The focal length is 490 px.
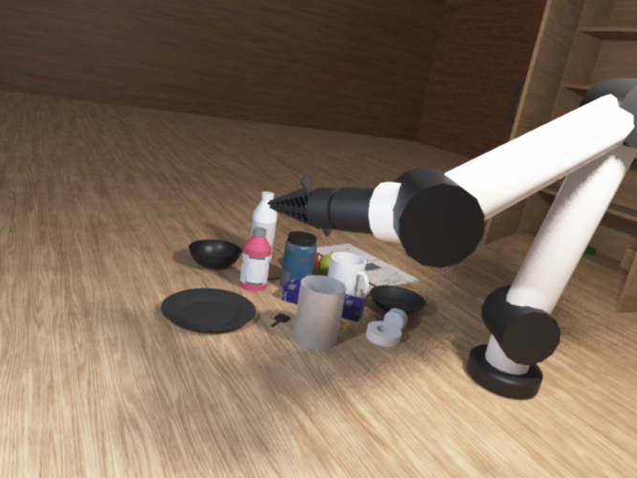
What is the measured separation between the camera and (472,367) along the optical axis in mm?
885

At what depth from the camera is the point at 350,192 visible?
672 mm

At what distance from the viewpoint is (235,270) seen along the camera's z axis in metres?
1.20

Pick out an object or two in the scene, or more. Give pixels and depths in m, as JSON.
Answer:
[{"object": "plug", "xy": [396, 318], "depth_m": 1.007}, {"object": "mug", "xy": [349, 272], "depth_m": 1.081}, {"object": "bowl", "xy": [214, 250], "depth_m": 1.253}]

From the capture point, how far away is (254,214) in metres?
1.26

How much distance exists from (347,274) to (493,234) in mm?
956

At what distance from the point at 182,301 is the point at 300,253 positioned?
270 mm

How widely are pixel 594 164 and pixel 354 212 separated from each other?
413 mm

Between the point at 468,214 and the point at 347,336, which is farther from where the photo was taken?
the point at 347,336

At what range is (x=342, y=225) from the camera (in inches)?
26.74

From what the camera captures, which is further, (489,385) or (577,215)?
(489,385)

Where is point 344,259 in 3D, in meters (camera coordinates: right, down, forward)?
(0.062, 0.049, 1.154)

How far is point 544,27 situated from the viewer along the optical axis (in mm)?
1547

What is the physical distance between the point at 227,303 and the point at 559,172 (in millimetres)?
677

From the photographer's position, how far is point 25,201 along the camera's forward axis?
1446mm

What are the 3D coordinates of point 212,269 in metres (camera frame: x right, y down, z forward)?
(-0.253, 0.074, 1.187)

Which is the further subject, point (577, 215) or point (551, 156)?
point (577, 215)

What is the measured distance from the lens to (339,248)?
1.49m
